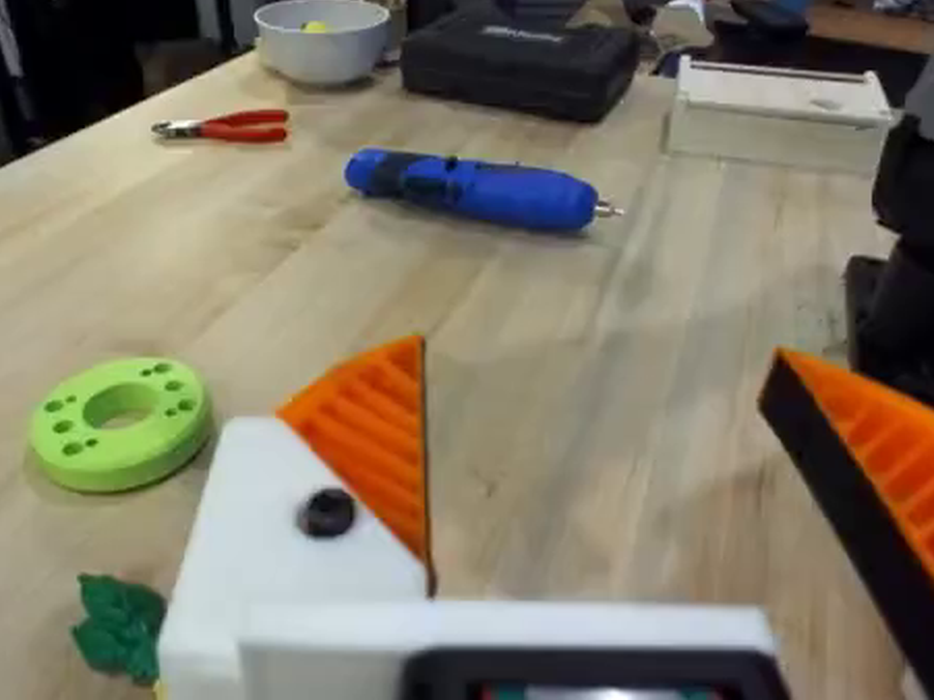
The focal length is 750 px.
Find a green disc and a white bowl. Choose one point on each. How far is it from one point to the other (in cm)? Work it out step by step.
Green disc: pixel (123, 419), depth ≈ 41.2 cm
White bowl: pixel (326, 59), depth ≈ 81.7 cm
Gap across the image ≈ 35.0 cm
Depth gap = 81.7 - 41.2 = 40.5 cm
Distance = sqrt(gap across the image^2 + depth gap^2) = sqrt(35.0^2 + 40.5^2) = 53.5 cm
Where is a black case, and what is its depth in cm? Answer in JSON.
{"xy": [477, 59], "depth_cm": 79.3}
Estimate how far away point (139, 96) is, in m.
2.47
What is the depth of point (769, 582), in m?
0.34
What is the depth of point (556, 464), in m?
0.39
